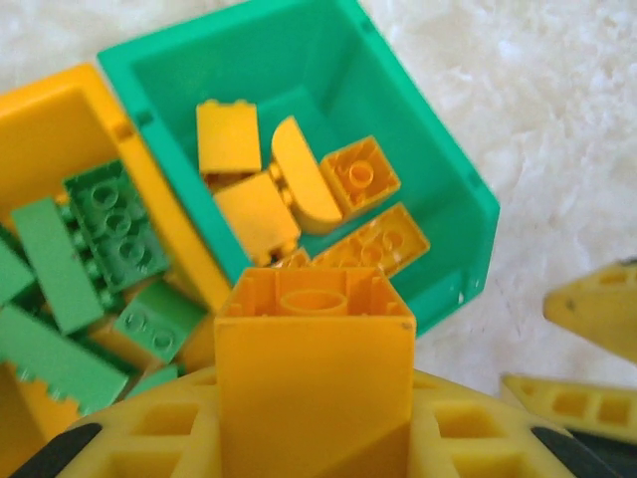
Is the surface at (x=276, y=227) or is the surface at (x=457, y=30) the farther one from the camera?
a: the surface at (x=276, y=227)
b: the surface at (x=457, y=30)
b
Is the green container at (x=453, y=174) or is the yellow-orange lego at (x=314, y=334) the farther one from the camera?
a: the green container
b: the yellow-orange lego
a
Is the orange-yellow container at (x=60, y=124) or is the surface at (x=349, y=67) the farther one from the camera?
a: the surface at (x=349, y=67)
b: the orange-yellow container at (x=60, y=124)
a
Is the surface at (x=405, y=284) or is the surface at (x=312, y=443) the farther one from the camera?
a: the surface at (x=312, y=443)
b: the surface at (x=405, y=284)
b
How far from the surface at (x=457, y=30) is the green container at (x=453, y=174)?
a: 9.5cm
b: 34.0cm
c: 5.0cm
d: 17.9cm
d
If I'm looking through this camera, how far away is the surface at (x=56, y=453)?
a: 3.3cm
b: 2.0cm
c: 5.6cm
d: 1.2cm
c
